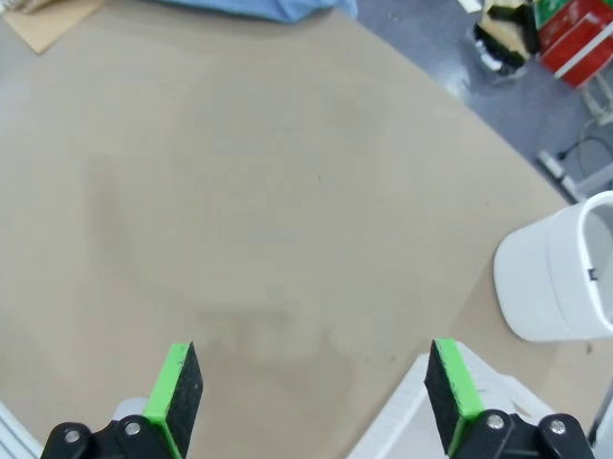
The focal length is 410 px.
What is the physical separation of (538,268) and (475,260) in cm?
8.7

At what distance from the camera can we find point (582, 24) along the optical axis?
1.43 meters

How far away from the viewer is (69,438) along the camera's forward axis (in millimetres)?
78

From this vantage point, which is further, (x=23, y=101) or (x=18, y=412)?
(x=23, y=101)

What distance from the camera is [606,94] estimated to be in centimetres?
178.8

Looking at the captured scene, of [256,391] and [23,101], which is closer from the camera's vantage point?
[256,391]

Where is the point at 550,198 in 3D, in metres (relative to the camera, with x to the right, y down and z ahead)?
(0.314, -0.042, 0.461)

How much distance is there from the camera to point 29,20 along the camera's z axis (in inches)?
15.83

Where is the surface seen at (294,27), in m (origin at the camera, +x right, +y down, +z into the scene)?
(-0.016, -0.246, 0.456)

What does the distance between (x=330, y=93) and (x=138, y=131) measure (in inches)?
8.35

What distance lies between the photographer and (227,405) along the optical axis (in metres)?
0.34

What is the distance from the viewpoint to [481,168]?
0.45 meters

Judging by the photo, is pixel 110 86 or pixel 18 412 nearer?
pixel 18 412

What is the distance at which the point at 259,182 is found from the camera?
0.40 metres

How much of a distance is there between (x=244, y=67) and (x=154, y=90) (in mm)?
103

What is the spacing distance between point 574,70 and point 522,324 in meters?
1.97

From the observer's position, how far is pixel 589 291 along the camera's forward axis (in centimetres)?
28.1

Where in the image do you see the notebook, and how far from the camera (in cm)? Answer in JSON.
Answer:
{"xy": [45, 27], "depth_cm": 40.3}
